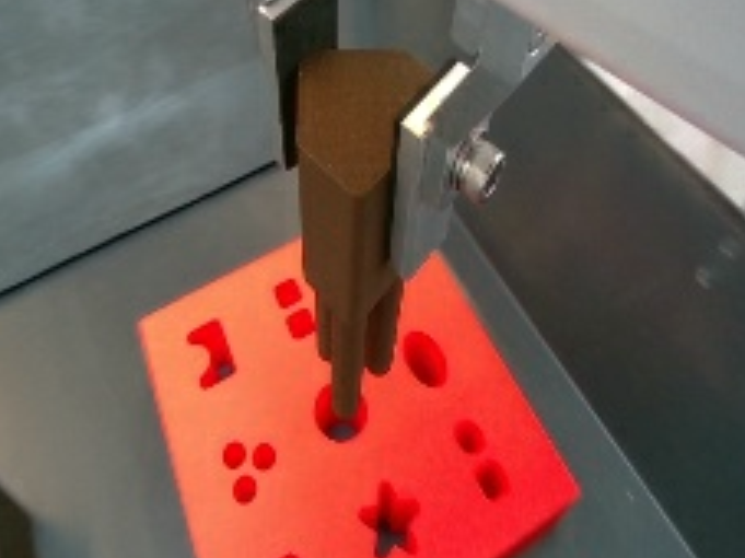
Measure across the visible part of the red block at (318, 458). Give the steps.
Real size ≈ 22.7 cm
Edges: (192, 533), (498, 353)
Size in pixels = √((498 − 192)² + (533 − 353)²) = 355 px
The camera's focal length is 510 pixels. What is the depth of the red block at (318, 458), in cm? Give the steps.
Depth = focal length × real size ÷ size in pixels = 510 × 22.7 ÷ 355 = 32.6 cm
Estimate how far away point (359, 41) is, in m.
0.55
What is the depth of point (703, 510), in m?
0.34
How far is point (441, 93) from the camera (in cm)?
11.2
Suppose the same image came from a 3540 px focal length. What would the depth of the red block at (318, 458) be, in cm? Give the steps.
Depth = focal length × real size ÷ size in pixels = 3540 × 22.7 ÷ 355 = 226.4 cm
